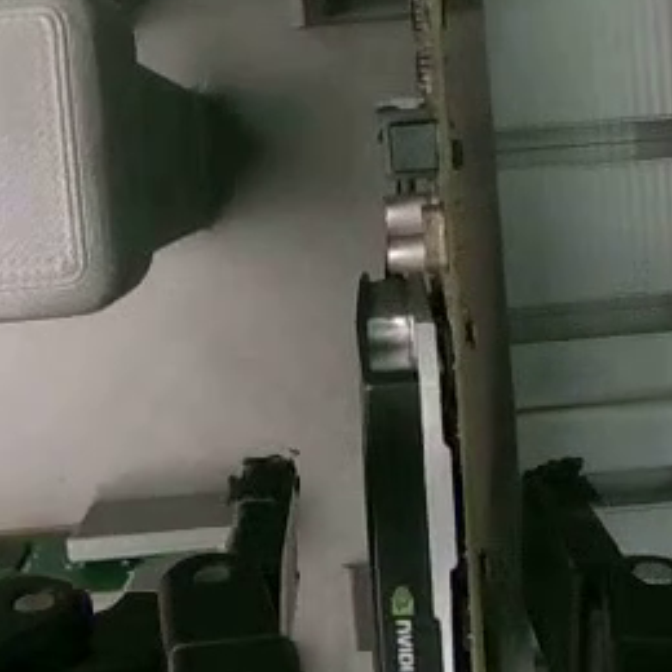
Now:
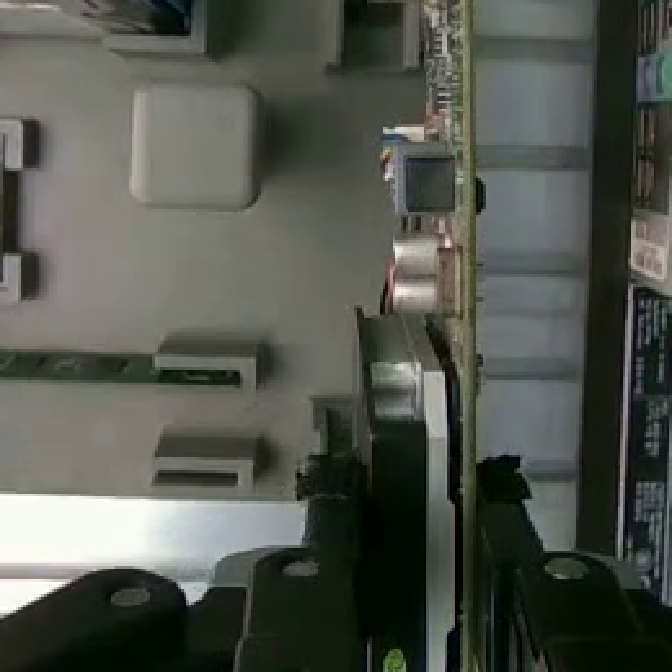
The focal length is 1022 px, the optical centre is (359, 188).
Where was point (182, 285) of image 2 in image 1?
[109, 409]
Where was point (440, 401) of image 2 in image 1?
moved
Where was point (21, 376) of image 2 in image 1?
out of view
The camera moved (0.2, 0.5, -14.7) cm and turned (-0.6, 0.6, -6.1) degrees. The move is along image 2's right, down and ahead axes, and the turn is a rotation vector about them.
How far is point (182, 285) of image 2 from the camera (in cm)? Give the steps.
Same point in image 1: (109, 409)
Lens distortion: small
Corrected for the turn = (109, 409) rotated by (0.6, -0.6, 6.1) degrees = (77, 370)
Parallax in x = 77 - 182 = -105 px
Pixels from centre = 77 - 359 = -282 px
Depth = (focal length × move right - pixels from centre × move ahead) / parallax = (1022 × 0.2 - (-282) × (-14.7)) / (-105) = (204.4 - 4145.4) / (-105) = -3941 / (-105) = 37.5 cm
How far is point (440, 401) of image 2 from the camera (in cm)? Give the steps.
Same point in image 1: it moved, so can't triangulate
Depth by eye ≈ 14.1 cm
